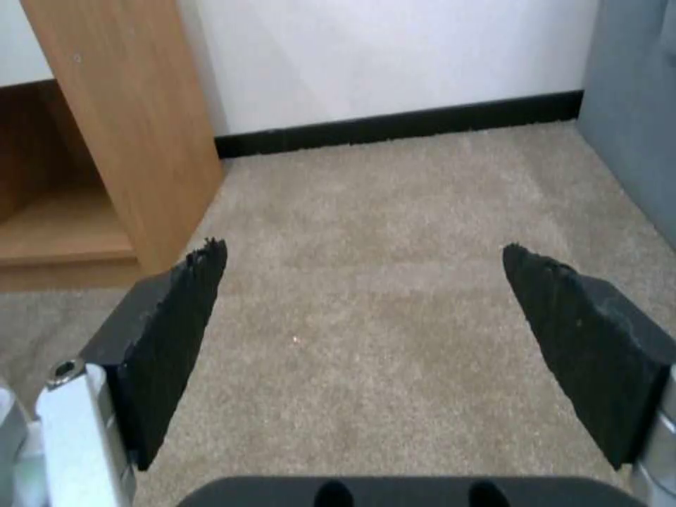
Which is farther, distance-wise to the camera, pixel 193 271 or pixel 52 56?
pixel 52 56

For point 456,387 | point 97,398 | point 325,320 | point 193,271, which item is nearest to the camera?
point 97,398

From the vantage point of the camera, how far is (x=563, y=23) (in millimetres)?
699

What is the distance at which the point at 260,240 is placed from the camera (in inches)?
26.12

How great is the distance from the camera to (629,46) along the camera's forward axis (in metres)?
0.562

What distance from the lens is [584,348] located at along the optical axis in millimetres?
86

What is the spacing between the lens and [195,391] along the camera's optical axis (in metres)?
0.460

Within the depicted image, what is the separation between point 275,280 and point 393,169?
34.6cm

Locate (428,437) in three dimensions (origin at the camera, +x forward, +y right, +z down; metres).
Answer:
(0.377, 0.100, 0.150)

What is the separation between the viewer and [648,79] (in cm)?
51.8

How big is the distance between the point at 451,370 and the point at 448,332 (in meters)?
0.048

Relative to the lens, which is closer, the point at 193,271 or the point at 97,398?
the point at 97,398

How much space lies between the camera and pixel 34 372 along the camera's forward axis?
20.67 inches

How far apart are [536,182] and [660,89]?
198 mm

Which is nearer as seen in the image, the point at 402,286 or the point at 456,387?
the point at 456,387

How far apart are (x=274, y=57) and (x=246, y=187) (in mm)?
235

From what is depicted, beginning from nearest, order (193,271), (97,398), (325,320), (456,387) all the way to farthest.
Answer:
(97,398), (193,271), (456,387), (325,320)

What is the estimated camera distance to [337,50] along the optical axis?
0.769 metres

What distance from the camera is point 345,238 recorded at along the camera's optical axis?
632mm

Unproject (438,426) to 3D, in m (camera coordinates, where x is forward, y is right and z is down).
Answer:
(0.384, 0.112, 0.143)

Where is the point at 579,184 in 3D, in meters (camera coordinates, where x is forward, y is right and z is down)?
(0.633, 0.450, -0.102)

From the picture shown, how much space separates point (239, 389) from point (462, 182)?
0.516m

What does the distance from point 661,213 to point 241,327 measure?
650mm
